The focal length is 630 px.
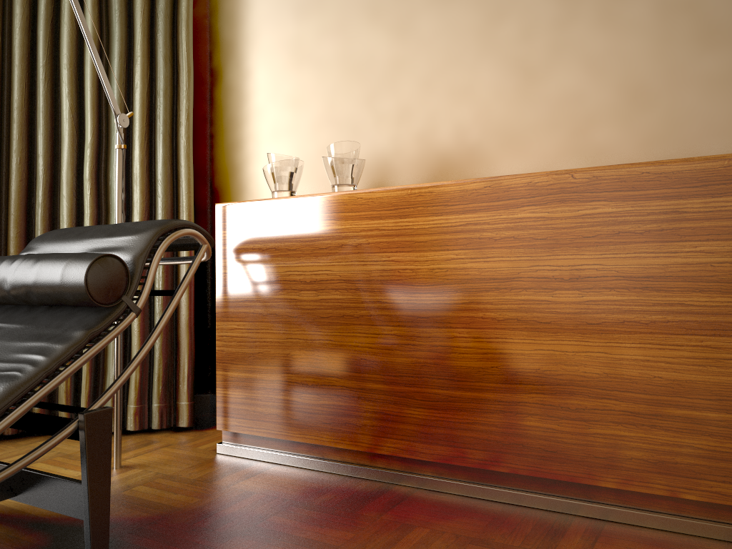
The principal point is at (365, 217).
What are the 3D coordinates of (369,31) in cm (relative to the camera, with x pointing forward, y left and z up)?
(254, -1, 75)

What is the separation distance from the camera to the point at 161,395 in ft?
8.38

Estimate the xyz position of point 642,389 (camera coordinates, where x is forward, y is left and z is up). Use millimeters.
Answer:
(1554, -680, -424)

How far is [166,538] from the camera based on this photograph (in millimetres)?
1547

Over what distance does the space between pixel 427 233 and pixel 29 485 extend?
1224 mm

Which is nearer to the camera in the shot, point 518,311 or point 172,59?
point 518,311

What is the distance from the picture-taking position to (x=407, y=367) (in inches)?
74.1

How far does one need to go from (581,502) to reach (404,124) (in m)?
1.42

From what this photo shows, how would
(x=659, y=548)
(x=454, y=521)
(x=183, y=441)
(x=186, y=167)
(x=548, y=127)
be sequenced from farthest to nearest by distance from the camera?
(x=186, y=167) > (x=183, y=441) > (x=548, y=127) > (x=454, y=521) > (x=659, y=548)

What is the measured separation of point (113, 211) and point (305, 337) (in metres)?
1.09

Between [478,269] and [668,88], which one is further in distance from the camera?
[668,88]

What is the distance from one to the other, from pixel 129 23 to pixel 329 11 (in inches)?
35.0

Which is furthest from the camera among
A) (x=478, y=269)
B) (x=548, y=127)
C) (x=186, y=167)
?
(x=186, y=167)

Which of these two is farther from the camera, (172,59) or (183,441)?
(172,59)

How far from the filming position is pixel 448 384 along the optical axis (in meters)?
1.81

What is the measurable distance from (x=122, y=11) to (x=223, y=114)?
1.95 ft

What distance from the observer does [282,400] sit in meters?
2.11

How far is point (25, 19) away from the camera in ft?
8.57

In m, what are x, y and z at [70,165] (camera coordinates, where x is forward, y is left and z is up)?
(2.62, 1.23, 0.22)

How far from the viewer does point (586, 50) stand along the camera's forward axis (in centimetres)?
210

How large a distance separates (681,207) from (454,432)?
0.86 m

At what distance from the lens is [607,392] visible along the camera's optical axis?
1.60 metres

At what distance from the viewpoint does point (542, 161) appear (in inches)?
84.8
